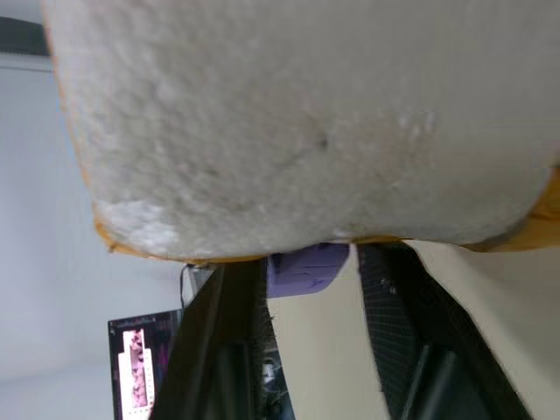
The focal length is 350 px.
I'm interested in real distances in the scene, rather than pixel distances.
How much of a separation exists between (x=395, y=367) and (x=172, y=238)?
0.050 meters

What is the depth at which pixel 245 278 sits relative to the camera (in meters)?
0.070

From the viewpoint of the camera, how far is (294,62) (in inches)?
1.91

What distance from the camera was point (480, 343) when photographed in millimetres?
60

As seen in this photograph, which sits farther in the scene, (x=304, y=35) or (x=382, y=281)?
(x=382, y=281)

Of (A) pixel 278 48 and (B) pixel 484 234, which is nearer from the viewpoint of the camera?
(A) pixel 278 48

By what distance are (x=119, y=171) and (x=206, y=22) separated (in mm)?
25

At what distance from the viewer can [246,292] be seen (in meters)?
0.068

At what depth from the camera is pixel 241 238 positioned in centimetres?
5.9

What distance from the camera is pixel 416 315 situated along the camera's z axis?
0.064 metres

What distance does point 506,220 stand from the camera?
64 mm

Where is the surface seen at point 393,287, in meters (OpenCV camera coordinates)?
(0.023, 0.015, 0.070)

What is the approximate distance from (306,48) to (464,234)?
0.150 ft

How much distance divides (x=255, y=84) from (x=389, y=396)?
0.219 feet

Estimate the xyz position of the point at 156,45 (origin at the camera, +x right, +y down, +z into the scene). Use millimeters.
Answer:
(-16, -22, 45)

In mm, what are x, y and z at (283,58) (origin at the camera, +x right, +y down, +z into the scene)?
(1, -22, 48)

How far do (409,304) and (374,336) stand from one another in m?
0.021

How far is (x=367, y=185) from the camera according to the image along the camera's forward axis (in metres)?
0.055

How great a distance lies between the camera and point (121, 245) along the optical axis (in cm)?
6.1
